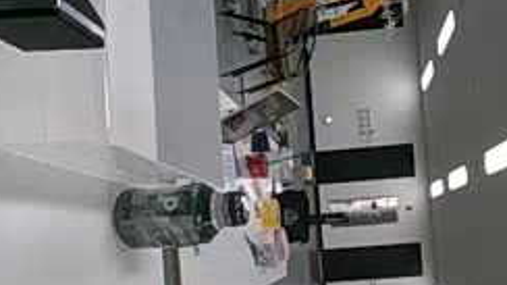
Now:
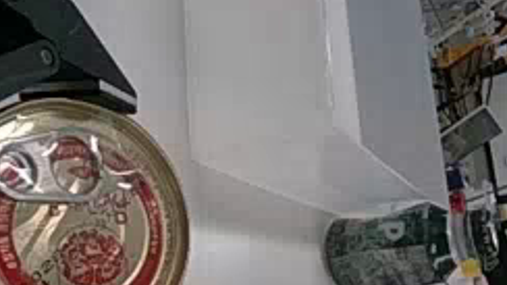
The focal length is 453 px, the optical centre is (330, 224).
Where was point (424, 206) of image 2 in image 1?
[195, 186]
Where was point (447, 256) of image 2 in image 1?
[210, 224]
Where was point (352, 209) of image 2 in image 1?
[139, 181]
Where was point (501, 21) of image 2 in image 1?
out of view
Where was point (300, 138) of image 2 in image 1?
[85, 145]
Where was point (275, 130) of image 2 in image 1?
[65, 136]
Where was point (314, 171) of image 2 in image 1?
[100, 161]
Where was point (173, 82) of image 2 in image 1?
out of view
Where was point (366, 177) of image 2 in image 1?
[144, 166]
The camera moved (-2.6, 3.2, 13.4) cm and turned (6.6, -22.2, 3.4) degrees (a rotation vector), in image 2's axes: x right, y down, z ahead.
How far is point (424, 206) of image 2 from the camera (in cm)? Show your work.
Match in image 1: (195, 186)
Lens distortion: small
Corrected for the turn = (195, 186) rotated by (-6.6, 22.2, -3.4) degrees = (374, 242)
Parallax in x = 374 − 424 = -50 px
Pixels from centre = 374 − 330 = 44 px
Depth = (focal length × move right − pixels from centre × move ahead) ÷ parallax = (453 × (-2.6) − 44 × 13.4) ÷ (-50) = (-1177.8 − 589.6) ÷ (-50) = -1767.4 ÷ (-50) = 35.3 cm
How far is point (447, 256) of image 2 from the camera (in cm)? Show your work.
Match in image 1: (210, 224)
Lens distortion: small
Corrected for the turn = (210, 224) rotated by (-6.6, 22.2, -3.4) degrees = (390, 278)
Parallax in x = 390 − 447 = -57 px
Pixels from centre = 390 − 330 = 60 px
Depth = (focal length × move right − pixels from centre × move ahead) ÷ parallax = (453 × (-2.6) − 60 × 13.4) ÷ (-57) = (-1177.8 − 804) ÷ (-57) = -1981.8 ÷ (-57) = 34.8 cm
